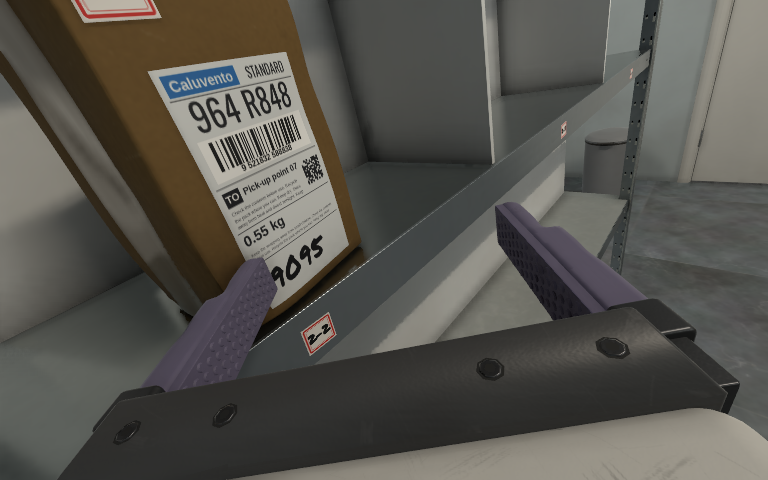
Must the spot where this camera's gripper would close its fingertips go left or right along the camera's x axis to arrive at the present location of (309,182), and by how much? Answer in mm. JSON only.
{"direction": "left", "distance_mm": 41}

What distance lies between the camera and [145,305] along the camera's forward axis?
229 millimetres

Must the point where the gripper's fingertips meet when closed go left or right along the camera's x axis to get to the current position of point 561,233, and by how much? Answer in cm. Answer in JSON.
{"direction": "right", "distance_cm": 6.3}

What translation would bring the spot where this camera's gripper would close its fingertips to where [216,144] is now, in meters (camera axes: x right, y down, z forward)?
(-0.071, -0.046, -0.015)

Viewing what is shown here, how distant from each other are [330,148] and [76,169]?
0.432ft

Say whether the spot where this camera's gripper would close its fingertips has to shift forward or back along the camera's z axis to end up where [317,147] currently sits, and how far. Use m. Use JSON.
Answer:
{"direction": "forward", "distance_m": 0.034}

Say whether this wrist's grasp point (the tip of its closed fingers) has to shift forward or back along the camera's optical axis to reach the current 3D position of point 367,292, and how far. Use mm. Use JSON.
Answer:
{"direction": "forward", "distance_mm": 66}

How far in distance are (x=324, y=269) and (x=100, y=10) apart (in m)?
0.15

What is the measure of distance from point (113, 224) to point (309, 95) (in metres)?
0.13

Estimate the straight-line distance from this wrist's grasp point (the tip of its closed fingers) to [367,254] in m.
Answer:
0.07

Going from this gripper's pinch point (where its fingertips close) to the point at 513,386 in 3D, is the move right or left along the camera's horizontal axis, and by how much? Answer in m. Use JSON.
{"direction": "right", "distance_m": 0.023}

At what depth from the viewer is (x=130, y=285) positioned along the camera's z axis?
0.871 ft

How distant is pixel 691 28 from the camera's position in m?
1.55

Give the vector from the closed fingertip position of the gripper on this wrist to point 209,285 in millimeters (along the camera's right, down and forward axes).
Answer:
(-82, 17, 0)

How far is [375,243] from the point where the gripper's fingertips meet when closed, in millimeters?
80

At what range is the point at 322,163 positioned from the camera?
0.19 m

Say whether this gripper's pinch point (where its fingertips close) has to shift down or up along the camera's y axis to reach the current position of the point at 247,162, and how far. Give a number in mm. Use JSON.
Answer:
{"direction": "up", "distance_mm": 41}

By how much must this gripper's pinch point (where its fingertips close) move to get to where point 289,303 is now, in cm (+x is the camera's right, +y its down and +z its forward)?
(-5.2, 3.2, 2.9)

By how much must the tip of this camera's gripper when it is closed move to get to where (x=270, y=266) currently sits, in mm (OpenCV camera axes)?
(-58, 9, 14)

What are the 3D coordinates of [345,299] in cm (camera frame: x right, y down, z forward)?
(-2.5, 3.8, 20.5)
